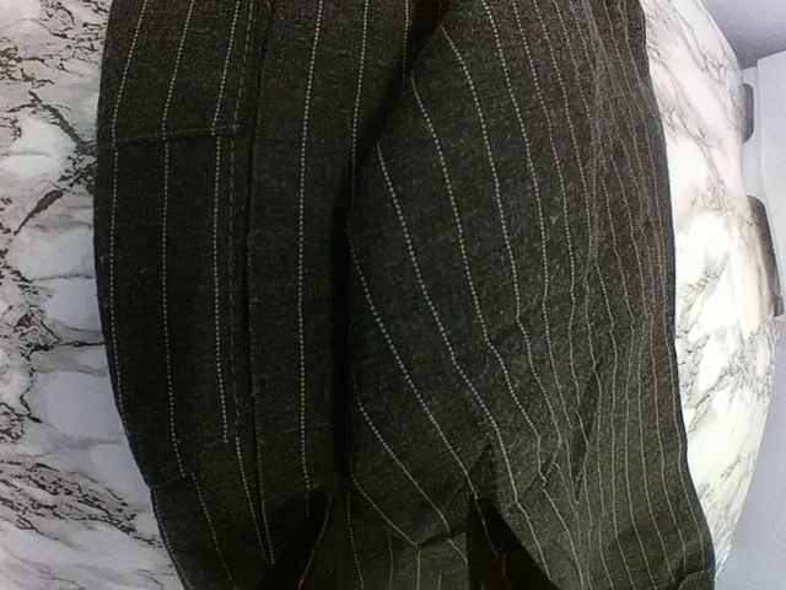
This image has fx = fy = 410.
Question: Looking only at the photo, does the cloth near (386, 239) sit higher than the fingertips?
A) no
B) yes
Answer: B)

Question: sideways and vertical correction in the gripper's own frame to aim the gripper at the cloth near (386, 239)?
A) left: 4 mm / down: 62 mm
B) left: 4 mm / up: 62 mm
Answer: B)

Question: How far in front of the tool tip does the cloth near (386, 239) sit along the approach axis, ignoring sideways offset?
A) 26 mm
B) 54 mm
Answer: A)

